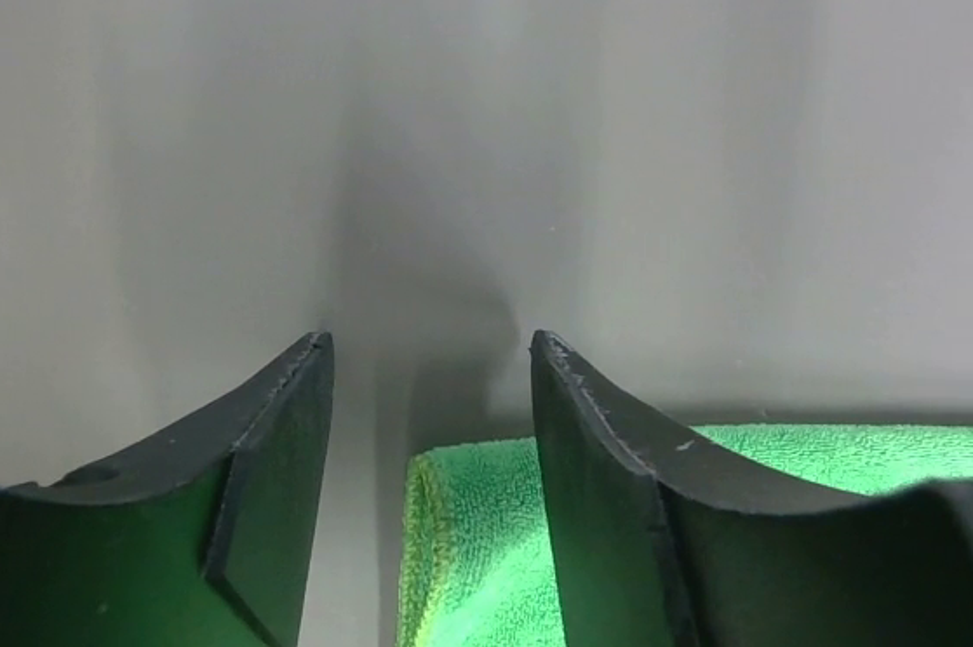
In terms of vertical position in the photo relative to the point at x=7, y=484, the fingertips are further up.
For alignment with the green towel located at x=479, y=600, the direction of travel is right.
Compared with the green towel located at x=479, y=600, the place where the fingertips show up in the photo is higher.
